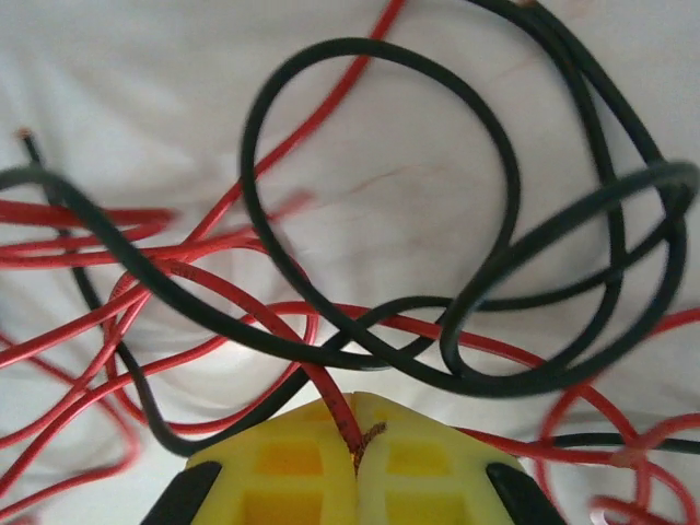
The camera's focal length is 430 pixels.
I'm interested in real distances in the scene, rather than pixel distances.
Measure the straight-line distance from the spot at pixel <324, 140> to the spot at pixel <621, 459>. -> 11 centimeters
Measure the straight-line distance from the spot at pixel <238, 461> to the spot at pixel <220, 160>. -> 7 centimeters
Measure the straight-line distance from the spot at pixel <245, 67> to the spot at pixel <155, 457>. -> 13 centimeters
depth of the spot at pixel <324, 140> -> 11 centimeters
